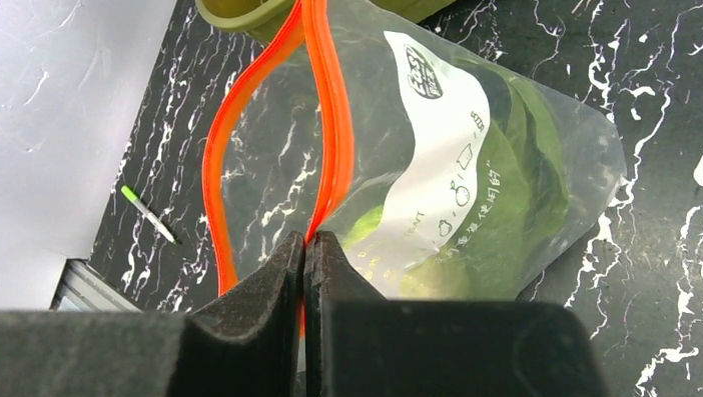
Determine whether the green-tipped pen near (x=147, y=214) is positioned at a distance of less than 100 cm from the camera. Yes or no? yes
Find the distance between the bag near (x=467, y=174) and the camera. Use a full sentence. The estimated depth of the bag near (x=467, y=174) from the camera is 18.7 cm.
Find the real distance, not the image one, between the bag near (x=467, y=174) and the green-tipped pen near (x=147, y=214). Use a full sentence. The segment joining the bag near (x=467, y=174) and the green-tipped pen near (x=147, y=214) has a length of 59.5 cm.
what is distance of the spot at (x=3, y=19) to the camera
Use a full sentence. The distance between the lens and the spot at (x=3, y=19) is 57.0 cm.
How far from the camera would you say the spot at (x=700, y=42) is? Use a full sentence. In this image, the depth of the spot at (x=700, y=42) is roughly 35.7 cm.
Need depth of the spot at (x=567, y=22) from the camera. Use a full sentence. The spot at (x=567, y=22) has a depth from the camera of 41.0 cm.
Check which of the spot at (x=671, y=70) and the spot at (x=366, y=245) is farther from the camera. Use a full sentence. Checking the spot at (x=671, y=70) against the spot at (x=366, y=245), the farther from the camera turns out to be the spot at (x=671, y=70).
